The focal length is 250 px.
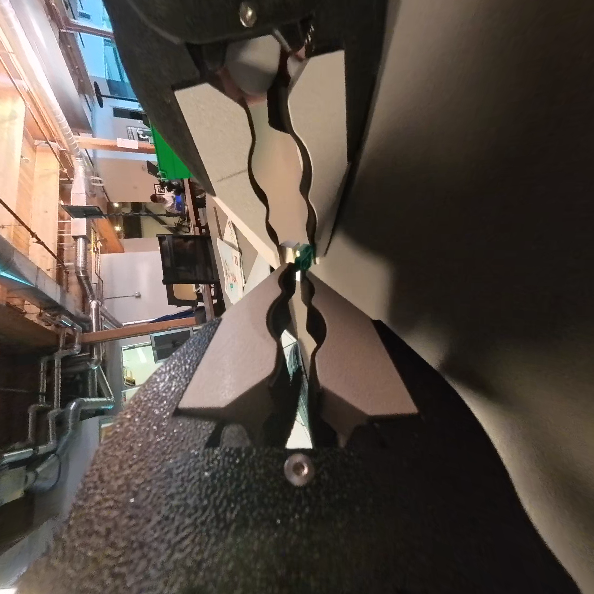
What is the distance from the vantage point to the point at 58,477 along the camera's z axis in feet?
11.343

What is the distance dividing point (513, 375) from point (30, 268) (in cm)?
462.7

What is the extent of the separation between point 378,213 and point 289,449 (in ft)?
0.348

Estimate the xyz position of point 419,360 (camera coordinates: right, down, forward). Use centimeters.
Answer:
(3.9, 2.0, 7.9)

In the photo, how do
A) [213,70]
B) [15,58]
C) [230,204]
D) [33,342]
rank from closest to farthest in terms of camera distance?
1. [213,70]
2. [230,204]
3. [33,342]
4. [15,58]

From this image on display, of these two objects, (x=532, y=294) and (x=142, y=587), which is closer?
(x=142, y=587)

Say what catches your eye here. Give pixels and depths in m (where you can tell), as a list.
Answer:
- instruction sheet [231, 260]
- white brick [289, 249]: 0.147 m
- grey table [482, 192]: 0.078 m

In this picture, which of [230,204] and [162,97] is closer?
[162,97]

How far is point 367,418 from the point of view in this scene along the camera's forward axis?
6.3 cm

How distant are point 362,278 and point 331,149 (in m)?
0.066

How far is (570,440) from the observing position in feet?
0.219

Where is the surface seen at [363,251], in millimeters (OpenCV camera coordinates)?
(35, -24, 132)

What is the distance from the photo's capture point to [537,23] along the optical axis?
0.062 meters

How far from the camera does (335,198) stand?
13.2 centimetres

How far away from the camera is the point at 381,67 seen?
10.6 centimetres

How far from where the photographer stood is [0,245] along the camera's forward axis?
266.4cm

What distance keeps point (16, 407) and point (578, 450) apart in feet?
17.489

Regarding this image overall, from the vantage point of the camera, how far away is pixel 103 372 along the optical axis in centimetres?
483.1
